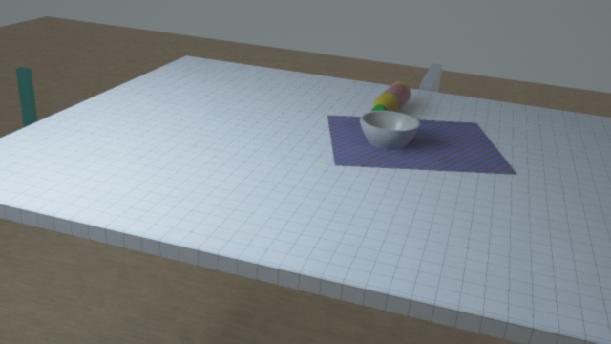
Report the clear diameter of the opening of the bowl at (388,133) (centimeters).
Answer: 10.5 centimetres
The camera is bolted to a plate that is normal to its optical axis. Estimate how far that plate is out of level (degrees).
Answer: 66 degrees
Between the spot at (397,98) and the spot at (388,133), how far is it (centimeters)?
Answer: 21.8 centimetres
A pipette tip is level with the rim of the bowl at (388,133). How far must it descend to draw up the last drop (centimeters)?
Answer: 4.2 centimetres
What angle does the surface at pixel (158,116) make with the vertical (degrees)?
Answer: 90 degrees
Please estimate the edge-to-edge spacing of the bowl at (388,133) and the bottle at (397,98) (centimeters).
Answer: 4.3 centimetres
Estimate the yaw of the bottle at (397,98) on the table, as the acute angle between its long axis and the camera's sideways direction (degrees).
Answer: 66 degrees
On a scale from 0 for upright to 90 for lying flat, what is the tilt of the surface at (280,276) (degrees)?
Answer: 0 degrees
